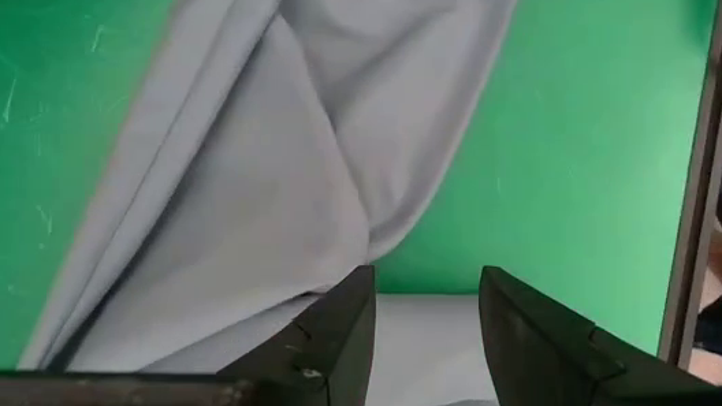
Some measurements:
Compute the depth of point [37, 226] in camera coordinates. Tell me briefly.
=> Roughly 219 mm.
Give me the range from the camera to point [401, 312]. Tell me briefly.
=> 227 mm, roughly.
the depth at point [353, 263]? Answer in a sentence.
=> It's roughly 227 mm from the lens.
how far away is point [62, 168] from the camera in this shot
Tell me briefly.
=> Roughly 219 mm.
Camera distance of point [289, 18]? Answer in a sentence.
=> I'd estimate 224 mm.
From the viewpoint of this shot, is point [700, 208] under 400 mm away? Reply YES or NO.
=> YES.
